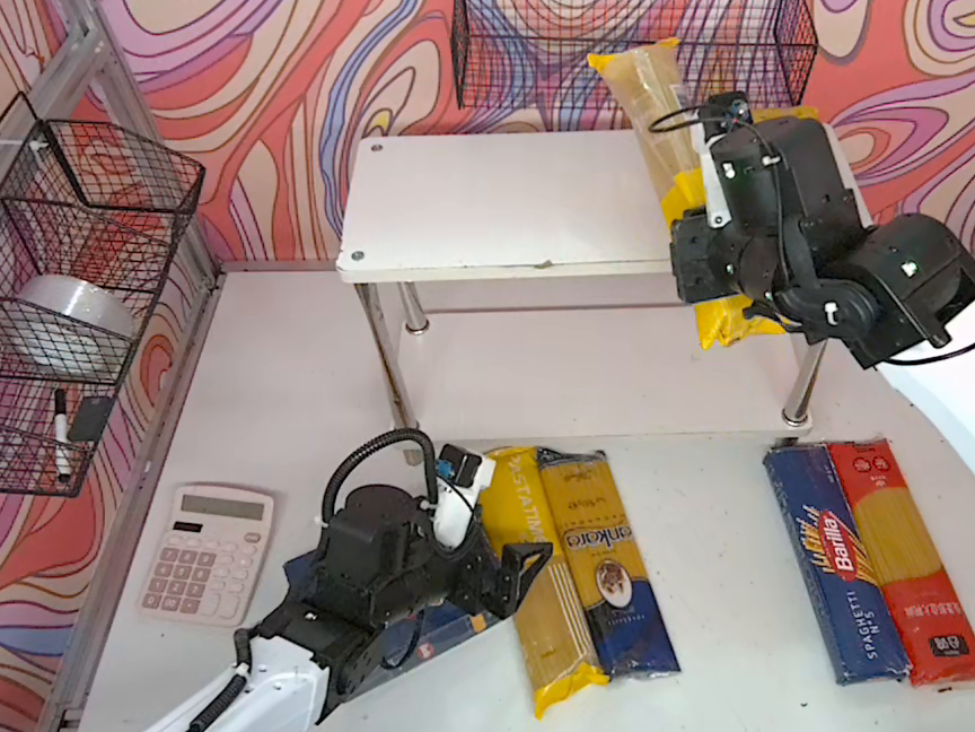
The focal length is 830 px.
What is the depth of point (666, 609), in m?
0.90
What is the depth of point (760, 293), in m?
0.54
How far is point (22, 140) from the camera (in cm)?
80.4
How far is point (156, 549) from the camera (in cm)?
92.8
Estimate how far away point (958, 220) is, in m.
1.25
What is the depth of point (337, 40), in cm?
101.1
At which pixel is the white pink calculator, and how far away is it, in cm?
(207, 569), 90.4 cm
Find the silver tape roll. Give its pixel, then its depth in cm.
(60, 295), 75.2 cm
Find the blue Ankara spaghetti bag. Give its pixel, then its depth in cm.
(627, 636), 86.1 cm
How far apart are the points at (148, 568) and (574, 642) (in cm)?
48.1
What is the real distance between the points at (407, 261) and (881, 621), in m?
0.61
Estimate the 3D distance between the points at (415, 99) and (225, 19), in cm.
23.8
